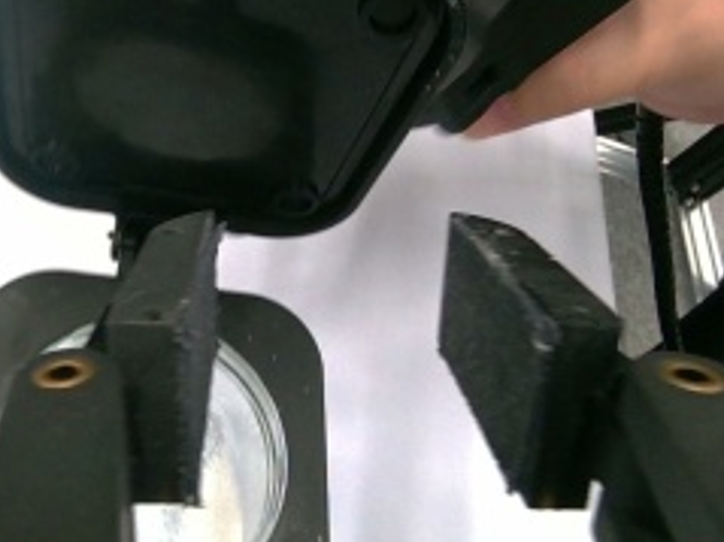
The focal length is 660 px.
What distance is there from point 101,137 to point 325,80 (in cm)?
4.1

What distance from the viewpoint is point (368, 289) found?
25.5cm

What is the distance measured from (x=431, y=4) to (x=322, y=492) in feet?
0.30

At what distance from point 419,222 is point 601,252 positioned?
0.09 metres

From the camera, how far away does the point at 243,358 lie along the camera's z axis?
13.9cm

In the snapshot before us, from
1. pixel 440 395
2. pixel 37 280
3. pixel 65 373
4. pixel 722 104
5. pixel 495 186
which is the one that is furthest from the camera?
pixel 495 186

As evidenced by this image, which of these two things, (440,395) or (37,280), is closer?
(37,280)

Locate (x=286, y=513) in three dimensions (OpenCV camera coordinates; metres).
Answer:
(-0.015, 0.047, 0.127)

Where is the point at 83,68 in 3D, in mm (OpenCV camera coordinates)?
(-44, -32, 98)

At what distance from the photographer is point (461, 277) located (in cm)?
10.9

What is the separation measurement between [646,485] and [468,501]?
17.1 centimetres

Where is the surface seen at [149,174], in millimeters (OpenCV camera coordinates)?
(-40, -18, 120)

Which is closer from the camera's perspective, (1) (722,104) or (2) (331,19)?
(2) (331,19)

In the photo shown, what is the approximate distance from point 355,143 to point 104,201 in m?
0.05

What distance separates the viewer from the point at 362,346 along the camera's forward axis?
0.800 feet

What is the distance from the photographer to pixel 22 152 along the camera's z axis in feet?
0.37

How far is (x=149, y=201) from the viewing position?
0.12 m

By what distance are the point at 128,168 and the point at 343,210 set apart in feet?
0.14

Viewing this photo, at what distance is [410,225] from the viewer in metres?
0.28

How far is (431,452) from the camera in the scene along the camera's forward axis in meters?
0.24

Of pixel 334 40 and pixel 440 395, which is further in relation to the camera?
pixel 440 395

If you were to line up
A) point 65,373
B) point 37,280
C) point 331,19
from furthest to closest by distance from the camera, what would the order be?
point 37,280, point 331,19, point 65,373

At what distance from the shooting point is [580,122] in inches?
13.56
